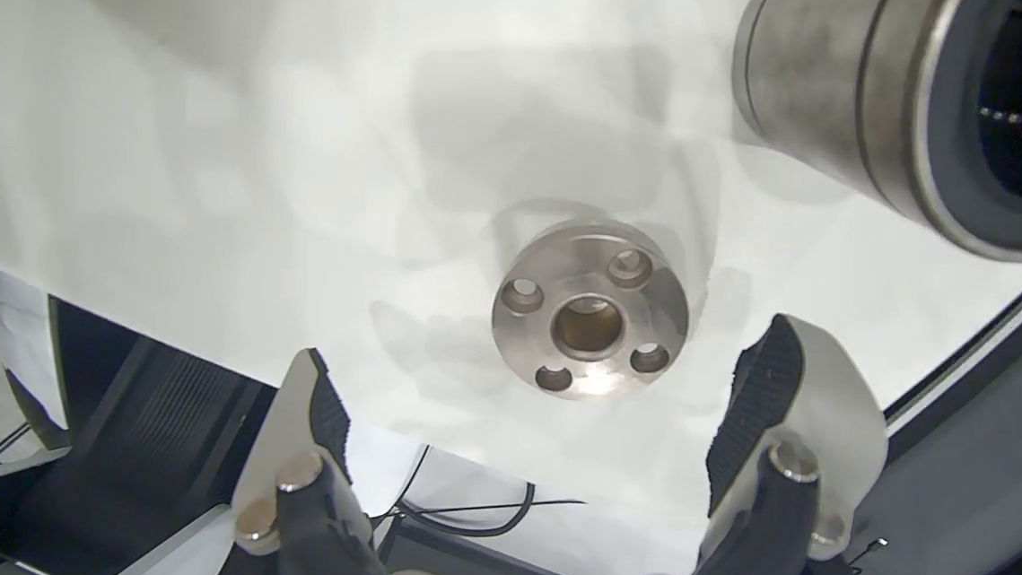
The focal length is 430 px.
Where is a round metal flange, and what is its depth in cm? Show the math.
Location: (589, 335)
Edge pixels: (492, 318), (687, 304)
Size in the image = √((687 - 492)² + (318 - 304)²) = 196 px
Real size ≈ 5.2 cm
Distance = focal length × real size / size in the image = 430 × 5.2 / 196 = 11.4 cm
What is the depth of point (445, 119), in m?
0.12
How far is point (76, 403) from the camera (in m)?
0.51
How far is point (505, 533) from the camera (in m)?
1.14
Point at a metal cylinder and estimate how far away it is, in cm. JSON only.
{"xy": [890, 76], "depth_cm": 4.8}
